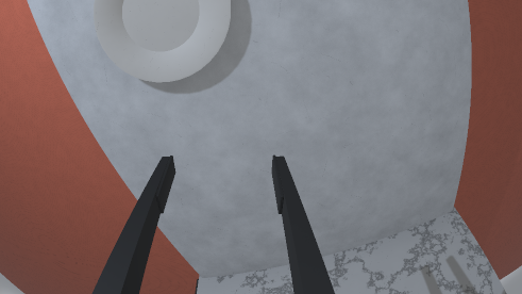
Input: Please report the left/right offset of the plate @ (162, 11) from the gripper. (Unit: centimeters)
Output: Left by 9.6 cm
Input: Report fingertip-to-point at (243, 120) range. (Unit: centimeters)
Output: 26.8 cm
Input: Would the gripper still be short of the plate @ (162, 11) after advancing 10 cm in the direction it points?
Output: Yes
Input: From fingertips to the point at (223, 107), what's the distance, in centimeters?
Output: 26.2 cm
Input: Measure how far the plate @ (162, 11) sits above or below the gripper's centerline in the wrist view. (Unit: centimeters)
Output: Up by 7.5 cm
